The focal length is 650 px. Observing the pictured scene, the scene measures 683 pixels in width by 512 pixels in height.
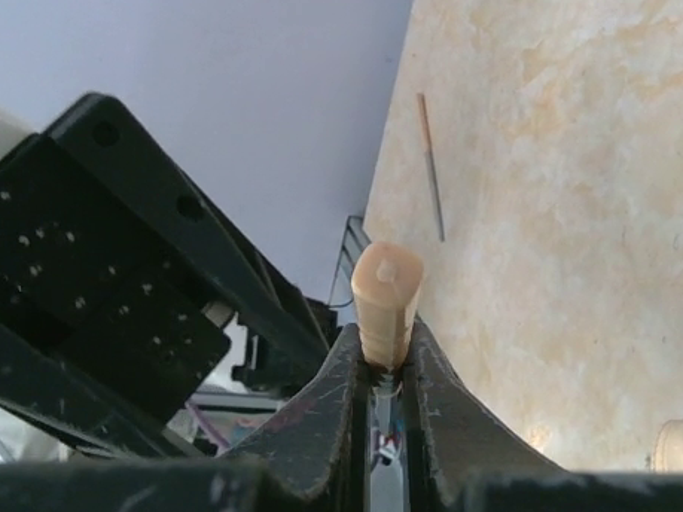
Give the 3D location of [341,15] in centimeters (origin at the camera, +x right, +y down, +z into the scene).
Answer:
(0.1, -29.1, 77.7)

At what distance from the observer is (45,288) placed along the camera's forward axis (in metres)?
0.208

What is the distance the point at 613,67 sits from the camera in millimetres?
354

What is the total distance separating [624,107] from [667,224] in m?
0.079

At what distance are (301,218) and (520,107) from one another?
0.454m

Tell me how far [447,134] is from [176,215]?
422mm

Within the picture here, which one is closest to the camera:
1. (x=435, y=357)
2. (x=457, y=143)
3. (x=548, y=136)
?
(x=435, y=357)

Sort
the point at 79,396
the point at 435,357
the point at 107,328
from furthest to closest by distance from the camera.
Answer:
the point at 107,328, the point at 79,396, the point at 435,357

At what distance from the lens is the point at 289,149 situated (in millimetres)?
831

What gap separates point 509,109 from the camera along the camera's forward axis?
0.474 meters

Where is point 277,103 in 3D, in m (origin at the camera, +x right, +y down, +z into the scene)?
(-0.077, -0.189, 0.806)

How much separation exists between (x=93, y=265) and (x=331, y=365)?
126 millimetres

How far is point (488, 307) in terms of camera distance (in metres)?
0.470

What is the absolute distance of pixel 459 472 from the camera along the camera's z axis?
69mm

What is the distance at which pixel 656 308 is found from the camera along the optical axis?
30.0 cm

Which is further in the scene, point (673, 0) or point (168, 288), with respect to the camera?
point (673, 0)

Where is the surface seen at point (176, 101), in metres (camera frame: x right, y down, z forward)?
(-0.195, -0.184, 0.788)

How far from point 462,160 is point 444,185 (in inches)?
1.42

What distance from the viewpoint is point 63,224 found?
20.7 centimetres

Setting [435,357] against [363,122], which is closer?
[435,357]

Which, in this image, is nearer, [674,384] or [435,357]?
[435,357]

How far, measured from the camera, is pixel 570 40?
40.1cm

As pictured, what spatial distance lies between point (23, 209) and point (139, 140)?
0.039 metres
